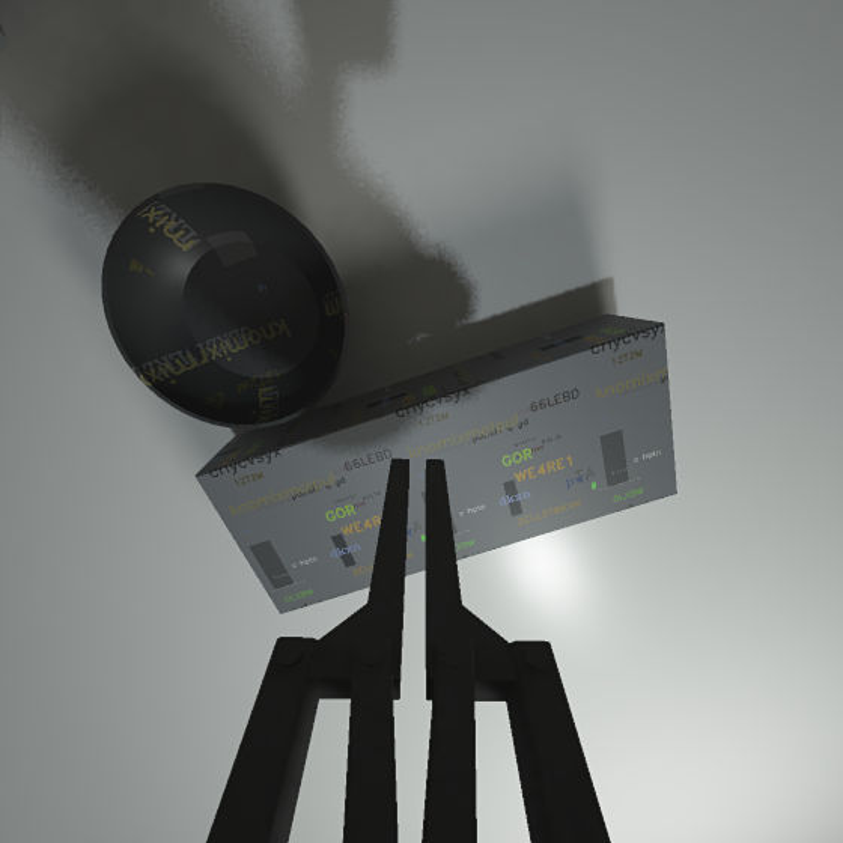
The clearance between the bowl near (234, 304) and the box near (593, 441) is 6mm.
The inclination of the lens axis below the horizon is 69°.
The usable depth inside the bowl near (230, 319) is 25mm.
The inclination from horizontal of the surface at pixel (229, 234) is 45°.
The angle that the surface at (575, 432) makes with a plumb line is 90°.
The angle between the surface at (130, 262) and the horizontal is 68°.
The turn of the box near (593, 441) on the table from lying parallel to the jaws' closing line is 19°.
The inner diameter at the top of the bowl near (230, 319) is 91mm.
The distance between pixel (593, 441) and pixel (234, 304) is 174mm.
